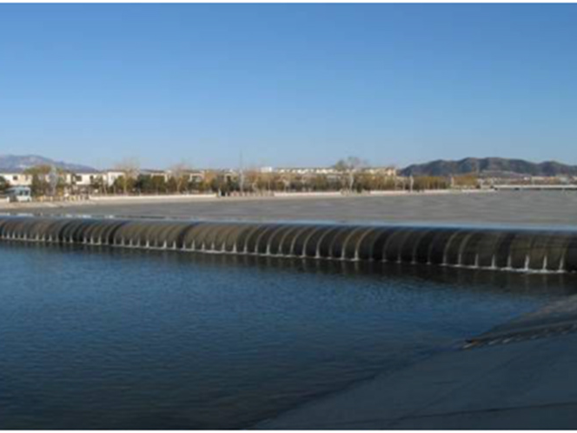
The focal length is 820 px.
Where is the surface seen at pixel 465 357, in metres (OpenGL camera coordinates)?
(1.80, -1.43, -8.31)

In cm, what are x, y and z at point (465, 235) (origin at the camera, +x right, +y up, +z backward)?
(405, -43, -1872)

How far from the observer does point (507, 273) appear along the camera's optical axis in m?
16.4

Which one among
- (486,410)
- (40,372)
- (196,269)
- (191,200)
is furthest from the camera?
(191,200)

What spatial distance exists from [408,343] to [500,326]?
4.70ft

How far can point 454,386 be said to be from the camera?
269 inches

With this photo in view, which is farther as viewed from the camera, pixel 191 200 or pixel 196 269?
pixel 191 200

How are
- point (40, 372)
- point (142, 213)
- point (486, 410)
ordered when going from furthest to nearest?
point (142, 213) > point (40, 372) > point (486, 410)

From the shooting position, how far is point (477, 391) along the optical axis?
6.32 metres

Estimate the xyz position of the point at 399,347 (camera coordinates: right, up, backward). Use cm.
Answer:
(129, -153, -954)

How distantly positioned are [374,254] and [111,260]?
6750mm

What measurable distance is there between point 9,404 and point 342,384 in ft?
10.2

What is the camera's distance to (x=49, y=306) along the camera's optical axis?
13077mm

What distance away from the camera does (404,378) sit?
7520mm

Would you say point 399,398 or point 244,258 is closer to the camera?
point 399,398

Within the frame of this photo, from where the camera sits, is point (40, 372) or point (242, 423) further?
point (40, 372)

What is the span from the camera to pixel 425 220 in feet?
105

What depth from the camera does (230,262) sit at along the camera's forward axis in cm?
1975

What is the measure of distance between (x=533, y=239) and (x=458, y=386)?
37.6ft

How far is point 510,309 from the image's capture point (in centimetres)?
1221

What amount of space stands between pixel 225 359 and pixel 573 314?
460 centimetres

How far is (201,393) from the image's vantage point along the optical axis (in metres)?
7.64

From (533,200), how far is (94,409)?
2453 inches
